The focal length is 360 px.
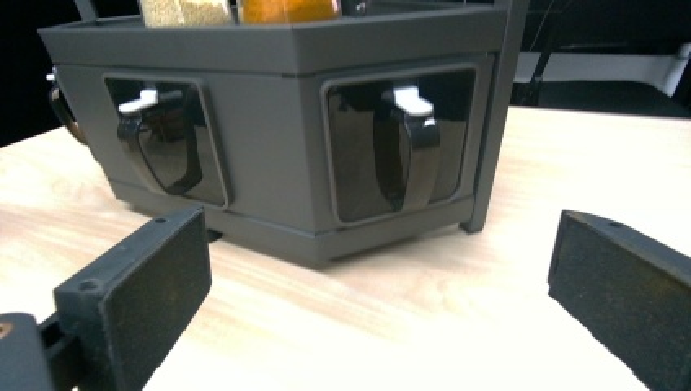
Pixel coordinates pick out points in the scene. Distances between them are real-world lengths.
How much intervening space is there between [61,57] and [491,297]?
0.361 metres

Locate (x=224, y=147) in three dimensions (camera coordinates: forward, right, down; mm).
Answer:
(235, -80, -32)

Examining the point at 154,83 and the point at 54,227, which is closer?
the point at 154,83

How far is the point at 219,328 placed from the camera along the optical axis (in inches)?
8.41

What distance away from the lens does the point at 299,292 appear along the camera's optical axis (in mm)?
236

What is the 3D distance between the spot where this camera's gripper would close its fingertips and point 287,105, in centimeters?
10.7

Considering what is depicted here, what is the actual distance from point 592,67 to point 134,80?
72.69 inches

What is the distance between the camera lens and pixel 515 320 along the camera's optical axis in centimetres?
20.7

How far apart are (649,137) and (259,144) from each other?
0.498 m

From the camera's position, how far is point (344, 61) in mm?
187

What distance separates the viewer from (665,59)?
1394 mm

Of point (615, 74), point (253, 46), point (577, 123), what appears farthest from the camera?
point (615, 74)

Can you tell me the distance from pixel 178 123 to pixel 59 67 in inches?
5.41

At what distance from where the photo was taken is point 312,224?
0.740 ft

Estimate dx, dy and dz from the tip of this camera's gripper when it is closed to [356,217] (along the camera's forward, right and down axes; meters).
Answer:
(0.122, -0.002, 0.008)

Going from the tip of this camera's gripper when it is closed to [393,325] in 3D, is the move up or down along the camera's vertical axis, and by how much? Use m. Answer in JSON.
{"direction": "down", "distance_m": 0.070}

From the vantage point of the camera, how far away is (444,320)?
0.690 feet

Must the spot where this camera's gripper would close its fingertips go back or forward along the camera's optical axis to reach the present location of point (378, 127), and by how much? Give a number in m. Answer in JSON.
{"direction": "forward", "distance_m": 0.098}

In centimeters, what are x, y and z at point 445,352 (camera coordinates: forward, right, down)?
(19.1, 5.5, 8.5)

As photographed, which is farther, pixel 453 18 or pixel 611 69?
pixel 611 69

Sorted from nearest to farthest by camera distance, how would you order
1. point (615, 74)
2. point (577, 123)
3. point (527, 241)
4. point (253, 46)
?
point (253, 46), point (527, 241), point (577, 123), point (615, 74)

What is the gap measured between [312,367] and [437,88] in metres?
0.173

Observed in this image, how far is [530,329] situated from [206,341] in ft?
0.613

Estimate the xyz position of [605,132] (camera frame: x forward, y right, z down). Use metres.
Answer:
(0.464, 0.343, -0.083)

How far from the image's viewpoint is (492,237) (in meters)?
0.276

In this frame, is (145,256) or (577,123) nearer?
(145,256)

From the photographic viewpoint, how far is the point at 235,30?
0.188 metres
